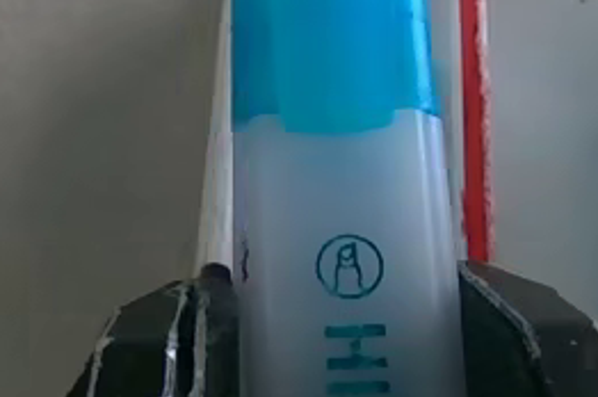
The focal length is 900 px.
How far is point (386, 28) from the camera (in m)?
0.096
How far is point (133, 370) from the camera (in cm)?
7.3
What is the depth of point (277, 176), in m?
0.092
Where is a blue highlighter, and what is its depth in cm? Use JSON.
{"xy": [336, 227], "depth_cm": 9.0}
